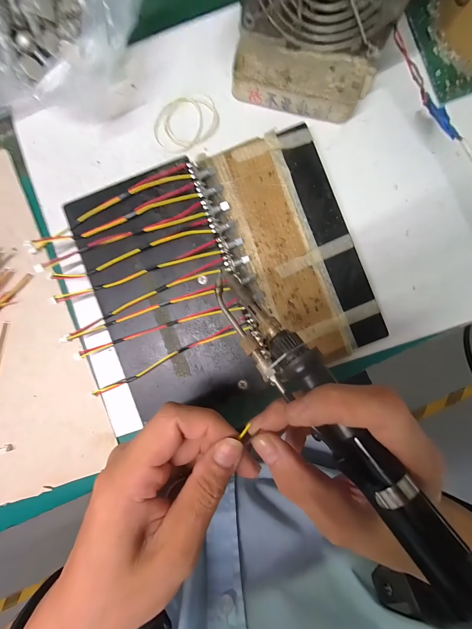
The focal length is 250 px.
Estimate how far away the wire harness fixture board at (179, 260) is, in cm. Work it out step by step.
Endpoints: (68, 337), (347, 227)
Real size: about 26.4 cm
Apparent size = sqrt((347 - 68)^2 + (337 - 227)^2) = 300 px
Distance from the camera = focal length * real size / apparent size = 250 * 26.4 / 300 = 22.0 cm
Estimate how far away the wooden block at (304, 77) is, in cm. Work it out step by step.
Endpoints: (233, 65), (366, 95)
Real size: about 12.2 cm
Apparent size = sqrt((366 - 233)^2 + (95 - 65)^2) = 136 px
Distance from the camera = focal length * real size / apparent size = 250 * 12.2 / 136 = 22.4 cm
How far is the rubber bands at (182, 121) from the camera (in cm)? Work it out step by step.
Endpoints: (153, 125), (219, 125)
Real size: about 6.1 cm
Apparent size = 219 - 153 = 66 px
Distance from the camera = focal length * real size / apparent size = 250 * 6.1 / 66 = 23.1 cm
